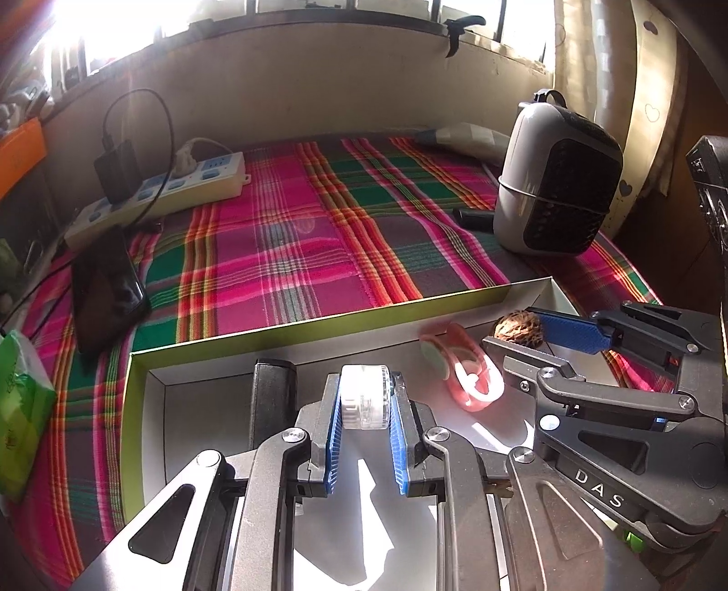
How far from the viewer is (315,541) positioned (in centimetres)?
8.9

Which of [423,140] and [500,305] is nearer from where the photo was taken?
[500,305]

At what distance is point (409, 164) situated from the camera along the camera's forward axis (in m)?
0.318

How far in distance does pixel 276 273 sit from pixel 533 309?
0.164 m

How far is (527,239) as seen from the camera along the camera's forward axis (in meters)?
0.191

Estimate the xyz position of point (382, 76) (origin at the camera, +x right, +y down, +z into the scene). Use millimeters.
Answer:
(29, -354, 316)

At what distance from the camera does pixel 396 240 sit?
215 mm

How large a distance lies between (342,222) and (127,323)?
18.8 cm

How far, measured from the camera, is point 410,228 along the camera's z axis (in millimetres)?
224

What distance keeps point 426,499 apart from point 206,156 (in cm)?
40.1

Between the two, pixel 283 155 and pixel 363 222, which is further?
pixel 283 155

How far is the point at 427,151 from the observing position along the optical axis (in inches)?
14.01

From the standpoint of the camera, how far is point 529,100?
1.244 ft

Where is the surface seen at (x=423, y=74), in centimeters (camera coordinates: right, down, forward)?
(9.6, -37.5, 32.3)

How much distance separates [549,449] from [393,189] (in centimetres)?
26.5

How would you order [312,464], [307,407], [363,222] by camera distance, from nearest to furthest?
1. [312,464]
2. [307,407]
3. [363,222]

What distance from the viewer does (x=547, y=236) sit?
0.189 metres

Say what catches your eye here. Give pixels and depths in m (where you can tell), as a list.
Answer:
- white power strip [173,190]: 0.221 m
- walnut [519,329]: 0.128 m
- pink translucent clip [463,371]: 0.126 m
- dark block [273,395]: 0.106 m
- green tissue pack [21,409]
- black phone [107,291]
